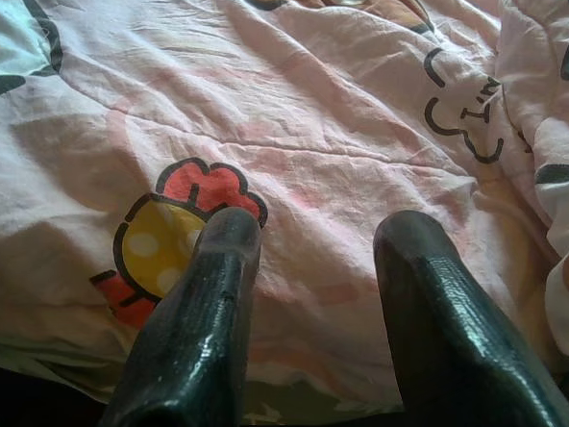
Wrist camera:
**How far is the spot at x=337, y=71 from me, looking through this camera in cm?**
28.7

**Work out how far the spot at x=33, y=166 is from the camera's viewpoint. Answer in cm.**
21.2

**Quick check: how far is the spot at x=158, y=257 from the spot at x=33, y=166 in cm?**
8.7

